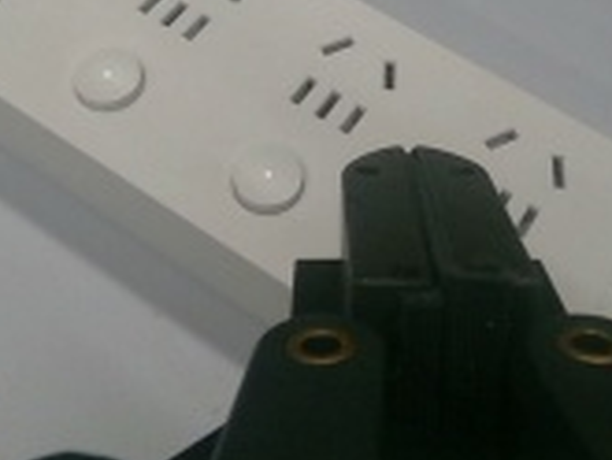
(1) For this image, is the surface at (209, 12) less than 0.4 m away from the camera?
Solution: yes
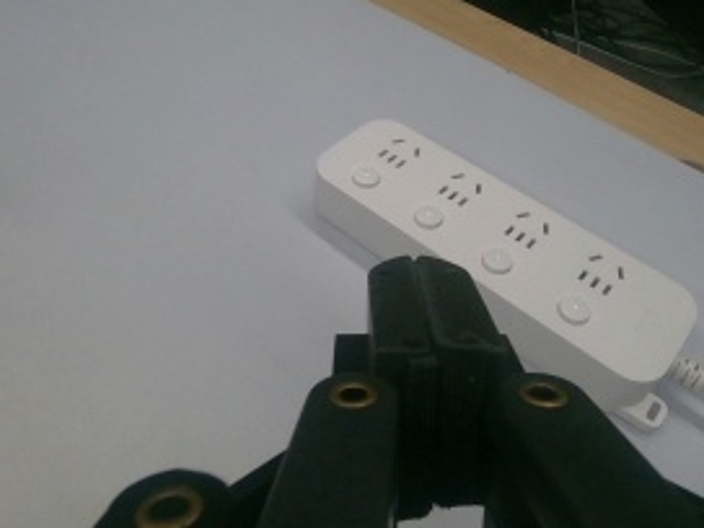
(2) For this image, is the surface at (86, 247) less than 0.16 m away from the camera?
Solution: no
